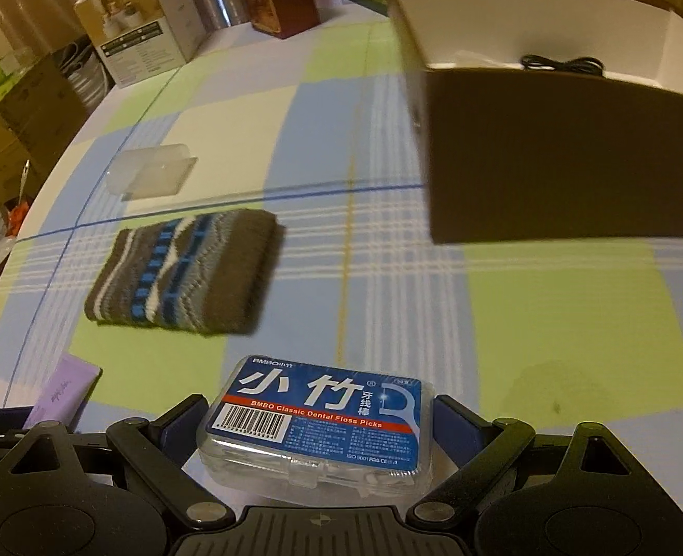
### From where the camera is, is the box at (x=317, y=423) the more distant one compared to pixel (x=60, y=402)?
No

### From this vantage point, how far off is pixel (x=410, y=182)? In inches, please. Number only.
11.0

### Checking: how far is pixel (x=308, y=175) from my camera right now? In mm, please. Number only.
301

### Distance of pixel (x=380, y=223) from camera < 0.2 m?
No

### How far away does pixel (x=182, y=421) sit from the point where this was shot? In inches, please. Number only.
4.2

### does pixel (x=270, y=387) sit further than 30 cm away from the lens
No

